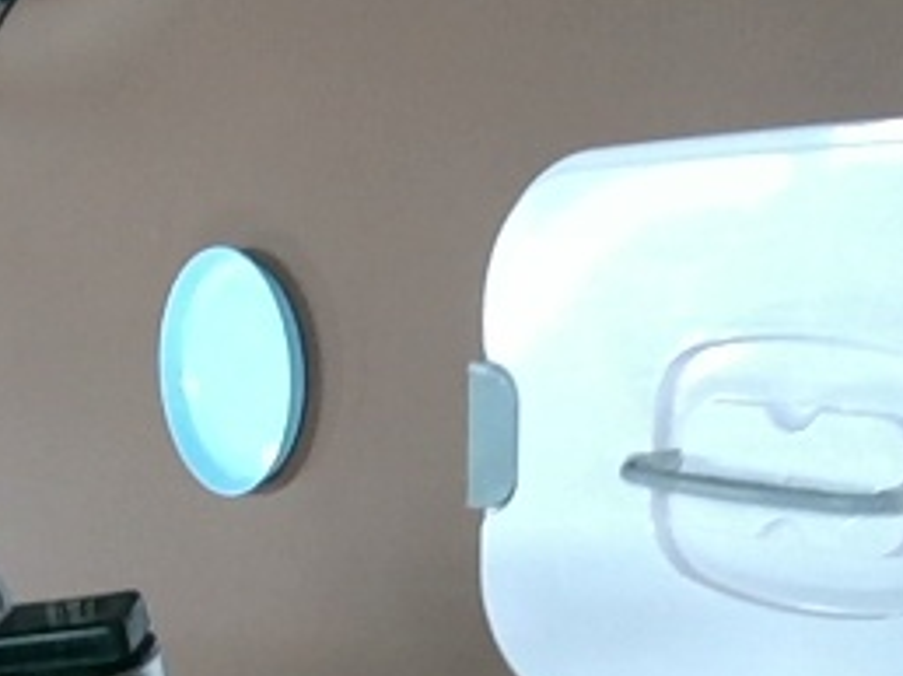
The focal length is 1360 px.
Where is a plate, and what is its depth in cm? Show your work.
Position in the image: (232, 359)
Edge pixels: (222, 246), (242, 490)
Span in the image = √((242 − 222)² + (490 − 246)²) = 245 px
Physical span ≈ 18.2 cm
Distance from the camera = focal length × physical span ÷ span in the image = 1360 × 18.2 ÷ 245 = 101.0 cm
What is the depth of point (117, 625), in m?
0.26
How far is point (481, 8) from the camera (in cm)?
78.6
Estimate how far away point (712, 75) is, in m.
0.67
